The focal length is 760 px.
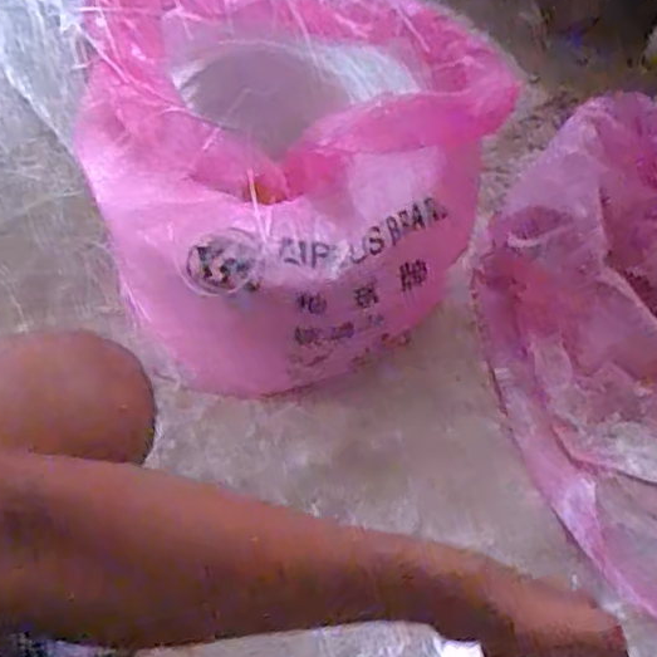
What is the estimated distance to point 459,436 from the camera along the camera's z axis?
0.85 m

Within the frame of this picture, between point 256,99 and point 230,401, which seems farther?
point 230,401

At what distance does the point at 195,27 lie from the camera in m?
0.66

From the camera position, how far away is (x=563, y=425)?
84.3cm

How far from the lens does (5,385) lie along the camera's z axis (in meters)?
0.42

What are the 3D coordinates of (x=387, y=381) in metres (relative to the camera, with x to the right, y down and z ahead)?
(0.066, 0.060, 0.857)

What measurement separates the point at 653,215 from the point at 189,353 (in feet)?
1.80

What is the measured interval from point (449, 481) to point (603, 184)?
0.38 m

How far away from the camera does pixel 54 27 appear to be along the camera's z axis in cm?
71.5

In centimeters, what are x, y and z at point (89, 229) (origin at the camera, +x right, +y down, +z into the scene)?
(-27.6, -11.4, 89.1)

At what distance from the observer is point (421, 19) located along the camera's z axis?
68.1 cm

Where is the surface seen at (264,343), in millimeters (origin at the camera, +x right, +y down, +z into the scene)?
(-69, 17, 817)

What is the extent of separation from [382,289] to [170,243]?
0.18 meters

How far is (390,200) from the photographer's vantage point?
63.1 cm

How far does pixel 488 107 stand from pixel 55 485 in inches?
18.22

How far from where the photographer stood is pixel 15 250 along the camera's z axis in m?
0.91

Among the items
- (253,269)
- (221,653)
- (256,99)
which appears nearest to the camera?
(253,269)

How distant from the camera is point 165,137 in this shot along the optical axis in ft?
2.06

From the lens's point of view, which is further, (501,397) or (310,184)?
(501,397)

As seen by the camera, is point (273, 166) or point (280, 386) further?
point (280, 386)

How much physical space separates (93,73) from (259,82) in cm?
14.1

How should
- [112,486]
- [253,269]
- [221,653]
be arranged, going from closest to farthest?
[112,486], [253,269], [221,653]

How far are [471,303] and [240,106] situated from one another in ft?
1.13
